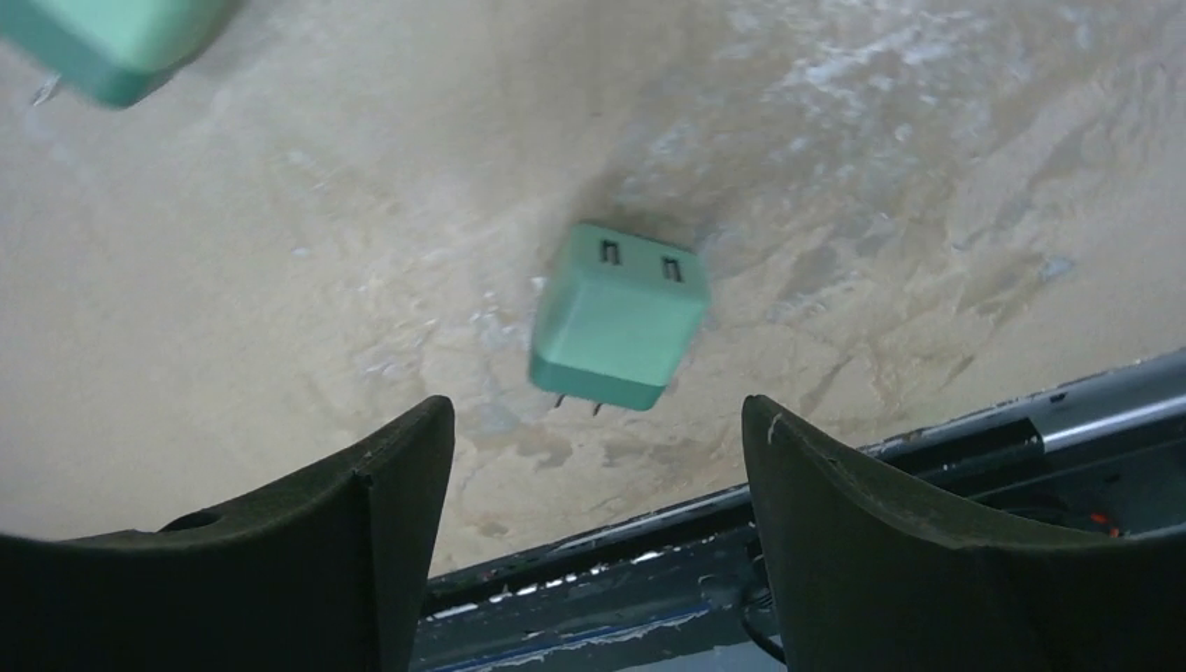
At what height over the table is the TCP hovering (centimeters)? about 5.0 cm
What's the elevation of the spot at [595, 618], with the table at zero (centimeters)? about 0.0 cm
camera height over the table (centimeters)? about 15.1 cm
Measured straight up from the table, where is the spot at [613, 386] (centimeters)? about 2.7 cm
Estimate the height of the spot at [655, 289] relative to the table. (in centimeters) about 2.4 cm
